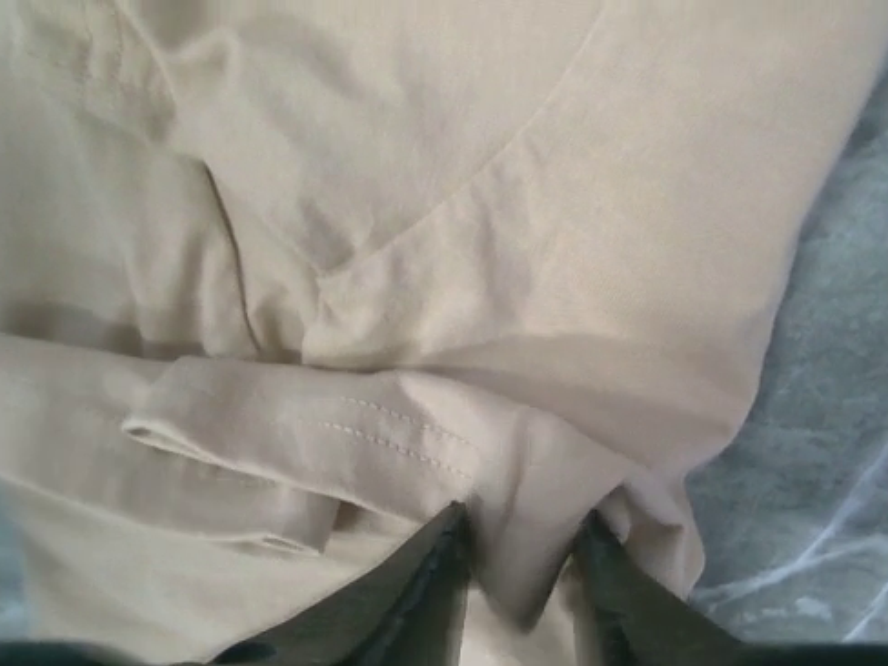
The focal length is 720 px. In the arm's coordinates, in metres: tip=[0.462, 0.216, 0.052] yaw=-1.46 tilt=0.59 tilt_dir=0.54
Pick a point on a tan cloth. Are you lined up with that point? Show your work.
Tan cloth: pixel (341, 268)
Going straight down, the gripper lands at: (518, 521)
Offset right in the picture ≈ -0.048 m
Offset up in the picture ≈ 0.049 m
Picture right, in the arm's axes = (cos(yaw), sin(yaw)) = (cos(-1.46), sin(-1.46)) = (0.111, -0.994)
Picture up, in the arm's axes = (-sin(yaw), cos(yaw)) = (0.994, 0.111)
Move = offset right × picture right + offset up × picture up = -0.048 × (0.111, -0.994) + 0.049 × (0.994, 0.111) = (0.043, 0.053) m
New position = tip + move = (0.462, 0.216) + (0.043, 0.053) = (0.505, 0.269) m
Length of the move = √(0.043² + 0.053²) = 0.068 m
Lined up (within 0.02 m)? 0.068 ≥ 0.02, so no
